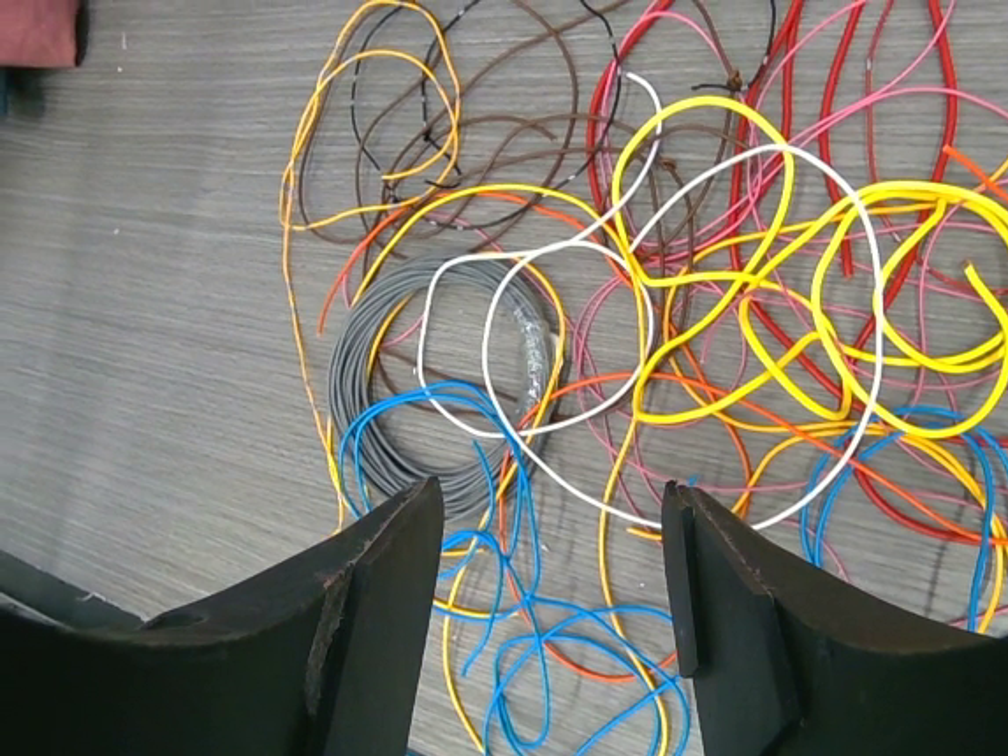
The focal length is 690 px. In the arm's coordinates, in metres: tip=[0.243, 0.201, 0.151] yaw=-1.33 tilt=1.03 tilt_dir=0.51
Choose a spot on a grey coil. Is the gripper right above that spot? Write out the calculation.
Grey coil: at (393, 470)
Going straight down, the gripper lands at: (696, 498)
Error right in the image ≈ -0.139 m
Error up in the image ≈ 0.012 m
Image right, in the arm's axes = (cos(yaw), sin(yaw)) = (cos(-1.33), sin(-1.33)) = (0.238, -0.971)
Image up, in the arm's axes = (-sin(yaw), cos(yaw)) = (0.971, 0.238)
Move = error right × image right + error up × image up = -0.139 × (0.238, -0.971) + 0.012 × (0.971, 0.238) = (-0.021, 0.138) m
New position = tip + move = (0.243, 0.201) + (-0.021, 0.138) = (0.222, 0.339) m
Length of the move = √((-0.021)² + 0.138²) = 0.140 m
Lined up (within 0.02 m)? 0.140 ≥ 0.02, so no
